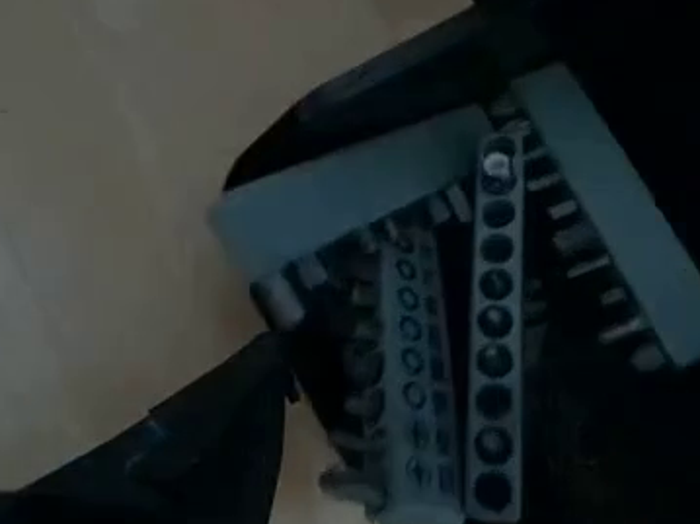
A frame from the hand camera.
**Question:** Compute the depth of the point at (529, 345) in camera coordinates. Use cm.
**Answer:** 12.7 centimeters

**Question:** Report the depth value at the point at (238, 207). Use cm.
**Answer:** 12.3 centimeters

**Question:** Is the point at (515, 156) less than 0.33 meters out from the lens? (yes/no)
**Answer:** yes

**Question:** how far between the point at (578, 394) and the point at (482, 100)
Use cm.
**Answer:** 7.8 centimeters

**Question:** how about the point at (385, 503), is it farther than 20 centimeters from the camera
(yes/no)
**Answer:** no

